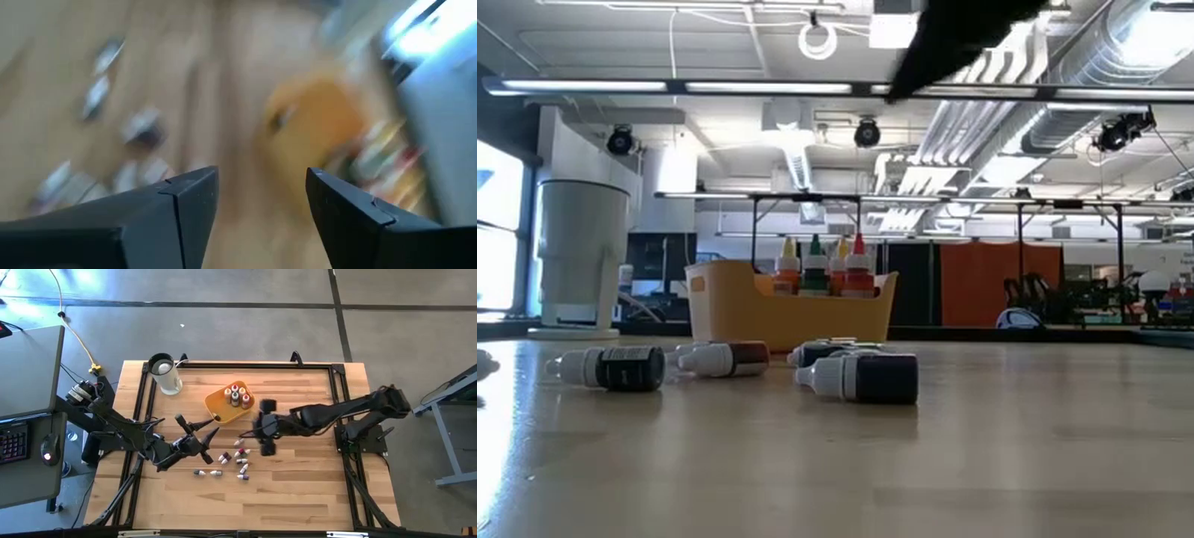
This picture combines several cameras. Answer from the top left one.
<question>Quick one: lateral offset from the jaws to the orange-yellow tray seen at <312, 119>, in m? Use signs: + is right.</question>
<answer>+0.100</answer>
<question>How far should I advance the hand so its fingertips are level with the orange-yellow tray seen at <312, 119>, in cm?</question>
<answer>27.3</answer>
